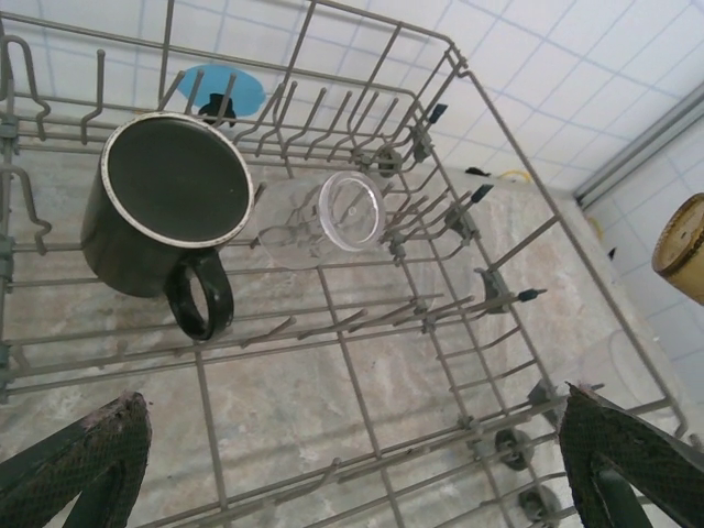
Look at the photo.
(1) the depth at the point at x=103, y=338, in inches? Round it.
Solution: 12 in
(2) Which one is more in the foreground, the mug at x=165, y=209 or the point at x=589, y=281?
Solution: The mug at x=165, y=209
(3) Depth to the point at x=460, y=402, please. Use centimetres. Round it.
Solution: 36 cm
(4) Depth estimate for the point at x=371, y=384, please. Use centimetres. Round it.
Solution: 37 cm
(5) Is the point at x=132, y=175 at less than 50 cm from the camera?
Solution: Yes
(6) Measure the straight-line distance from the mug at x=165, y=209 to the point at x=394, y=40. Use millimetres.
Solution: 297 mm
